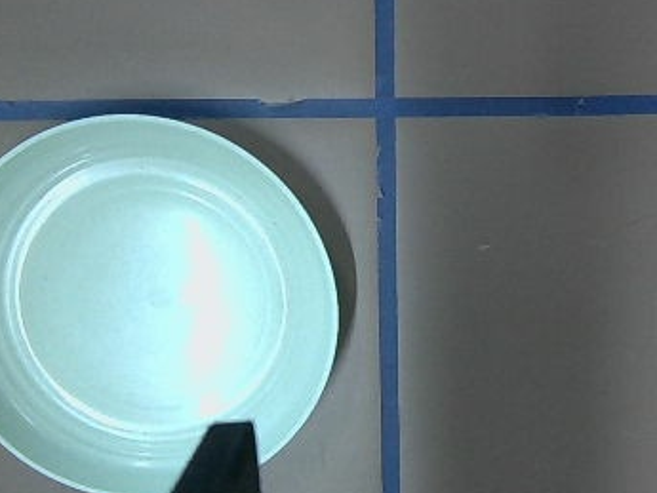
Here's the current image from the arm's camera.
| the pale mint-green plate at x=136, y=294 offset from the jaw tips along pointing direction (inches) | 11.7 |
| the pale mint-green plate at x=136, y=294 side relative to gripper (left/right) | left |
